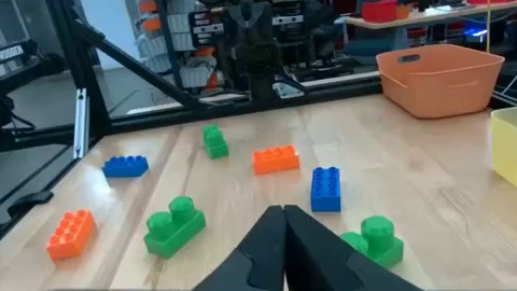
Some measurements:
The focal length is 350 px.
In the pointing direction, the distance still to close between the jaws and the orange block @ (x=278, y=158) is 35.0 cm.
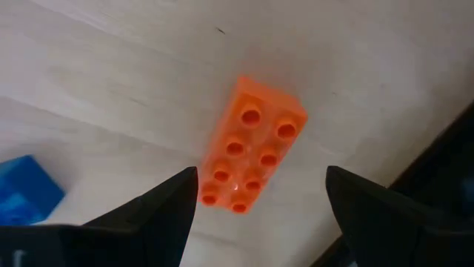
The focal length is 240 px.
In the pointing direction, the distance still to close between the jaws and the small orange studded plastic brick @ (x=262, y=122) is 0.6 cm.
